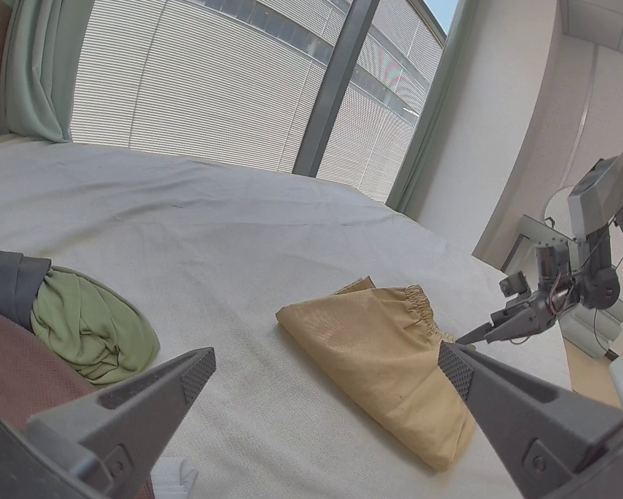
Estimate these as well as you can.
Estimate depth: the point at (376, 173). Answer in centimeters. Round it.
Somewhere near 191 cm.
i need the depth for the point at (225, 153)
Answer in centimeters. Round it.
119 cm.
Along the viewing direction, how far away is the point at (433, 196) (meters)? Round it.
Roughly 1.93 m from the viewpoint.
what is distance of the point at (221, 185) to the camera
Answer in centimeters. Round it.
73 cm or so.
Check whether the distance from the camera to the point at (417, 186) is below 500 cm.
Yes.
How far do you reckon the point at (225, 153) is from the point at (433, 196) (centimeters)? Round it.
It comes to 172 cm.
